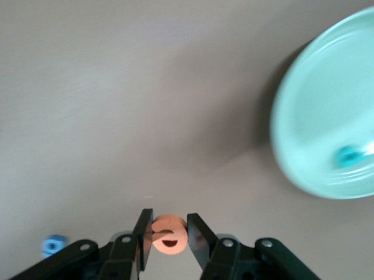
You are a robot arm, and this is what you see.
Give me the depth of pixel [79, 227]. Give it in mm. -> 291 mm or so.
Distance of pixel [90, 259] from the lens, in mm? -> Roughly 104 mm from the viewpoint.
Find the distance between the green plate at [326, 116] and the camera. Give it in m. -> I'd estimate 0.25 m.
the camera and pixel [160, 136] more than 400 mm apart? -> no
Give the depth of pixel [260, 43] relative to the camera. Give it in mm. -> Maybe 229 mm.
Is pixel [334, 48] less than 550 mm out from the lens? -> yes
